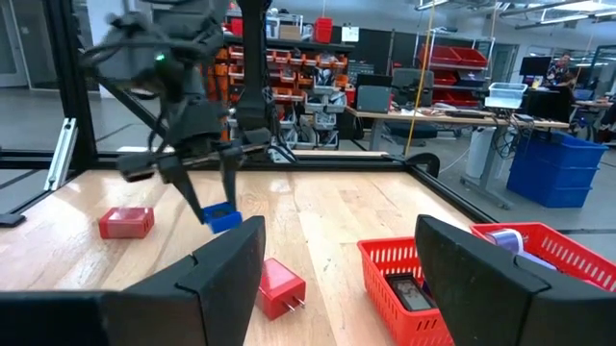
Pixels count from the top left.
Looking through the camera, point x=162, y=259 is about 39 cm away.
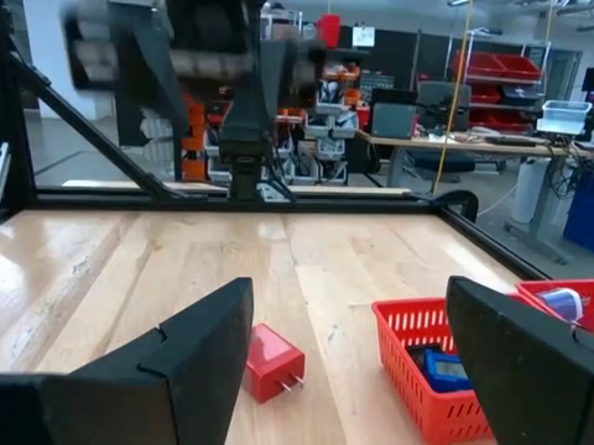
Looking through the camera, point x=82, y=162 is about 359 cm away.
